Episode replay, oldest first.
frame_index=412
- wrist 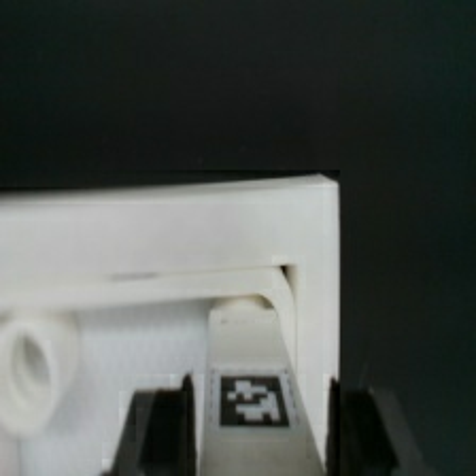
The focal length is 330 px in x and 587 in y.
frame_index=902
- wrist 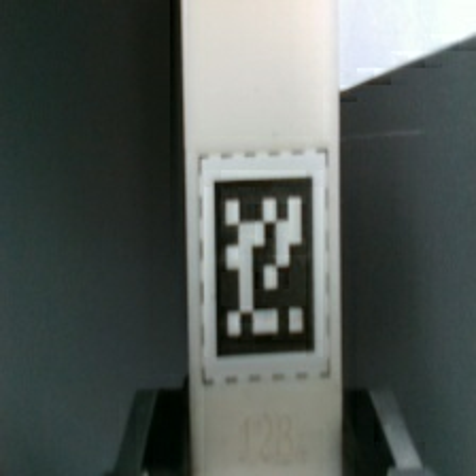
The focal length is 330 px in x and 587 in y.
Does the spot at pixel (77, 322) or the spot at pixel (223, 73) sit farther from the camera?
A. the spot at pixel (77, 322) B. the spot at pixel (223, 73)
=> A. the spot at pixel (77, 322)
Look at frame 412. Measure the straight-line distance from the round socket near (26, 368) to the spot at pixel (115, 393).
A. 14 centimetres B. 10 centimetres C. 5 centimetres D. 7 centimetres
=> C. 5 centimetres
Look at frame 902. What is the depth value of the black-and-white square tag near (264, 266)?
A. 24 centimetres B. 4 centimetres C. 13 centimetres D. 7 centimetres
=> D. 7 centimetres
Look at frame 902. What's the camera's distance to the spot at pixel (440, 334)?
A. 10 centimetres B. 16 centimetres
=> A. 10 centimetres
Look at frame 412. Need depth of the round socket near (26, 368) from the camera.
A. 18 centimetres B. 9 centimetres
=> A. 18 centimetres
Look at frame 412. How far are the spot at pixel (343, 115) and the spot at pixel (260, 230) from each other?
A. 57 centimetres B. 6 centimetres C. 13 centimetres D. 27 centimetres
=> B. 6 centimetres
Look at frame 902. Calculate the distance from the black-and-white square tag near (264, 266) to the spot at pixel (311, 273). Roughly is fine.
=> 1 centimetre.
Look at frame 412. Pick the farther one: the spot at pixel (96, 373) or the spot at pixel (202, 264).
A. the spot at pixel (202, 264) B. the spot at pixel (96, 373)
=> B. the spot at pixel (96, 373)
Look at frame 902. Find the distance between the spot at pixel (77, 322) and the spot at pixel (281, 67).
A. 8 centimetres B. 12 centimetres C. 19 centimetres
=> A. 8 centimetres
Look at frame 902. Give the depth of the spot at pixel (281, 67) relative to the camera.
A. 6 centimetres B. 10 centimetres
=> A. 6 centimetres
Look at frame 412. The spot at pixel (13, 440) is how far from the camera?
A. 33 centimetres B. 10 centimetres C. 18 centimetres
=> C. 18 centimetres
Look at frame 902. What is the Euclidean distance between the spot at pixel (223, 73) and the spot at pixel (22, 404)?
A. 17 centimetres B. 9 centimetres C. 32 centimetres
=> B. 9 centimetres
